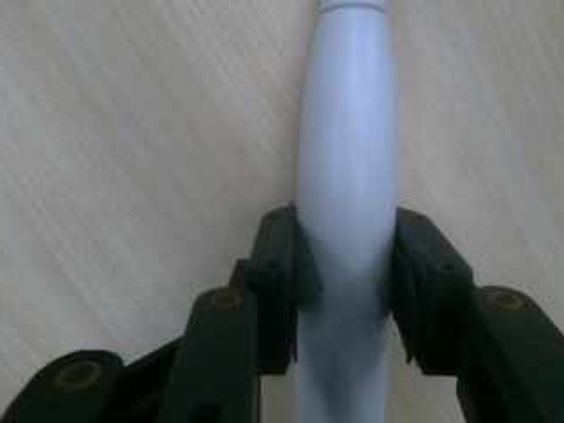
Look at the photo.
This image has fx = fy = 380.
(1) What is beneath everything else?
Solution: A light wood-grain surface
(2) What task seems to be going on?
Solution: Grasping an object
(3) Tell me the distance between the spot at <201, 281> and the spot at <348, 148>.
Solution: 6.2 cm
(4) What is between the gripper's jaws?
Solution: A smooth, white, rod-like object is between the jaws.
